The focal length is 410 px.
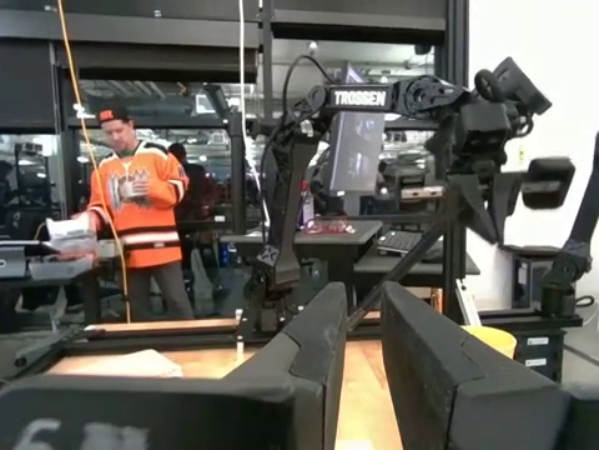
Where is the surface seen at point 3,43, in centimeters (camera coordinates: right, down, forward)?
(-213.0, -130.7, 302.8)

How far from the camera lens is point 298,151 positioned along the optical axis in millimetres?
684

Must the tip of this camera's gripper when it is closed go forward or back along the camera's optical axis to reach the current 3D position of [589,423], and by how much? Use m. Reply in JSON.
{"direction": "back", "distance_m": 0.075}

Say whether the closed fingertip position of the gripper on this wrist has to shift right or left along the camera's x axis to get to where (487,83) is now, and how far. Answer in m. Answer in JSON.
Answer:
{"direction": "right", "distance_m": 0.211}

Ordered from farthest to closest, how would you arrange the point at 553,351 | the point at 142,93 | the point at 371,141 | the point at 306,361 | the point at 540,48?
the point at 142,93 > the point at 540,48 > the point at 371,141 > the point at 553,351 > the point at 306,361

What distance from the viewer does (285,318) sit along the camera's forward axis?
79.0 cm

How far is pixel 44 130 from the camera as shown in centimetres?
312.2

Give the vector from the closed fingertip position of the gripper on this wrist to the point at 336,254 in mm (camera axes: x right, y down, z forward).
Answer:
(98, 71, 1140)

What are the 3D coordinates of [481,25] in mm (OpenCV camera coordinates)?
(1369, -1502, 2959)

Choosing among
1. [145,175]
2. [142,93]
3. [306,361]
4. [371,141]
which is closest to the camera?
[306,361]

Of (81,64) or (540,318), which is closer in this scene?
(540,318)

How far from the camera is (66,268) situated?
75.29 inches

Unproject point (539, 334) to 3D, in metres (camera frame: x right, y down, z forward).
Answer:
(0.492, 0.224, 0.791)

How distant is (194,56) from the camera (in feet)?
10.32

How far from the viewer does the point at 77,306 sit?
2.92 metres

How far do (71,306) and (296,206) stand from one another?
2790 millimetres

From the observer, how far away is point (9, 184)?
3.27m

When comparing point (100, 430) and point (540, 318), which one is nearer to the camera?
point (100, 430)

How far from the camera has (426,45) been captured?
3416mm

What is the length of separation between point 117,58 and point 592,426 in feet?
11.75

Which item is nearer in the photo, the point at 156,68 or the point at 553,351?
the point at 553,351

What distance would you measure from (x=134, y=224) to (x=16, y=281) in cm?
68.5

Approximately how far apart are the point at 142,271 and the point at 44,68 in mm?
1825

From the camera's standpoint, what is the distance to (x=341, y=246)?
124.6 cm

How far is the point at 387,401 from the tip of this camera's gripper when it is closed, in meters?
0.53

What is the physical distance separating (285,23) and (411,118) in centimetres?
299.0

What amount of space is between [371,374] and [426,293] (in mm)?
563
